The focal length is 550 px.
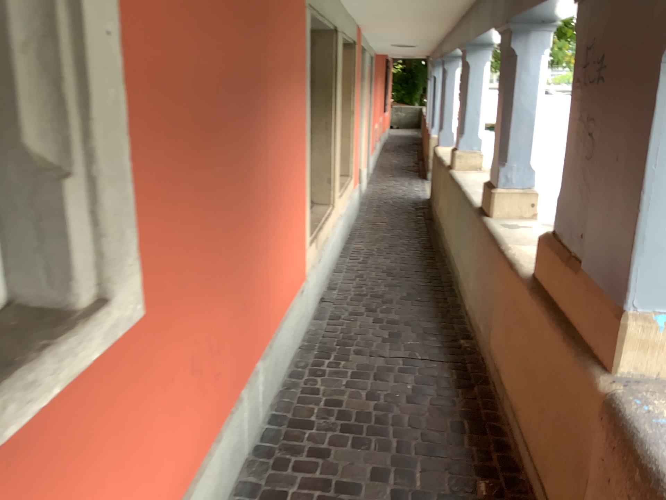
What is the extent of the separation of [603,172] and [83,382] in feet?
4.94

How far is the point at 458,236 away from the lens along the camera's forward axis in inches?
168

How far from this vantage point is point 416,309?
3865mm

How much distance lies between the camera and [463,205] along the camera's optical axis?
4.31 m

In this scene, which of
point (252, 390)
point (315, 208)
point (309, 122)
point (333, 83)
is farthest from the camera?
point (333, 83)

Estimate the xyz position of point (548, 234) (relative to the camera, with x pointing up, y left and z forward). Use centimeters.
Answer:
(6, -90, 225)

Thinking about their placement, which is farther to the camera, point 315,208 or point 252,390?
point 315,208

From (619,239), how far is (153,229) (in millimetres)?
1239

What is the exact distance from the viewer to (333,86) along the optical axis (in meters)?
4.75

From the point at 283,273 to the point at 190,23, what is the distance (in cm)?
158

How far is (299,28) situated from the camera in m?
2.78

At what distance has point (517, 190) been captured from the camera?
326 centimetres

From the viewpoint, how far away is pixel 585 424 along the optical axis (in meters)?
1.55

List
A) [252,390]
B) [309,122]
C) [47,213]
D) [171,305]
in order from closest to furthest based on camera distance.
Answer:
[47,213]
[171,305]
[252,390]
[309,122]

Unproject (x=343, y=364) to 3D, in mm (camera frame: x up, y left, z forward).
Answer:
(-631, -88, 3043)

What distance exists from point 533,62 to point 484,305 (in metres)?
1.38

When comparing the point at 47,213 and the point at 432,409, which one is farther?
the point at 432,409

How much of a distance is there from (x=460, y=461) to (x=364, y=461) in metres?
0.39

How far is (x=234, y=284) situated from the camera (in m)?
1.99

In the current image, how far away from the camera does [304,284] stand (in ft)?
11.4

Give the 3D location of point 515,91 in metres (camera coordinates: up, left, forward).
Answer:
(0.91, -1.08, 3.16)

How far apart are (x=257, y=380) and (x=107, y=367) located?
125 centimetres

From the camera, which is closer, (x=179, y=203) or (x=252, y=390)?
(x=179, y=203)
